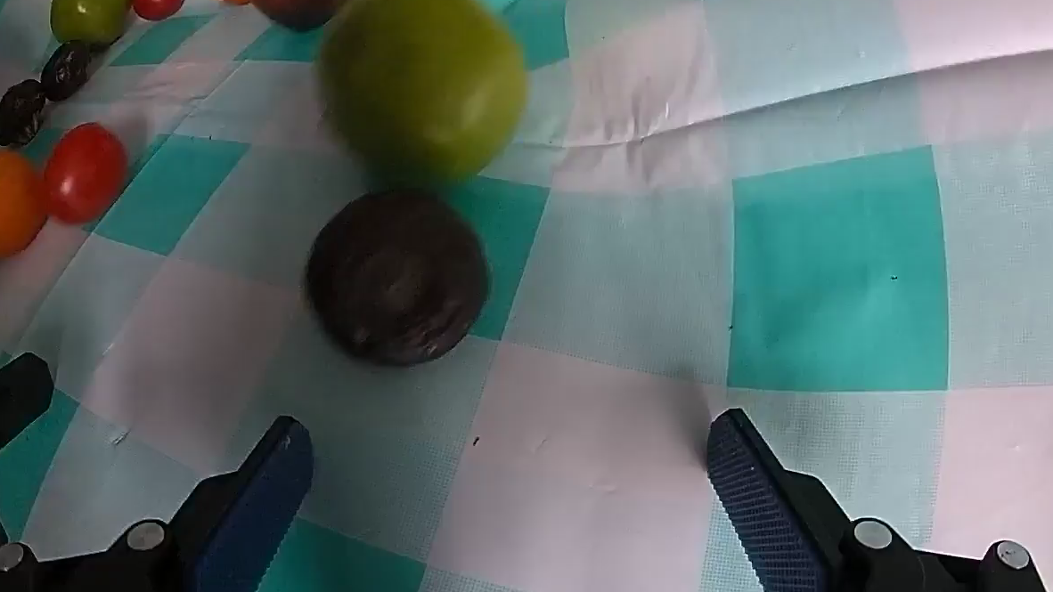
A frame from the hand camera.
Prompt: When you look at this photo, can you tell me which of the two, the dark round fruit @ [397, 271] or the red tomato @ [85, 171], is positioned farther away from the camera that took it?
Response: the red tomato

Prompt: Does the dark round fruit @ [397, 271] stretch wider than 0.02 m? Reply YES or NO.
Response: YES

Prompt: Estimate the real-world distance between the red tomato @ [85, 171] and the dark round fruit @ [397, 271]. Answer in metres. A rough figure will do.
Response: 0.15 m

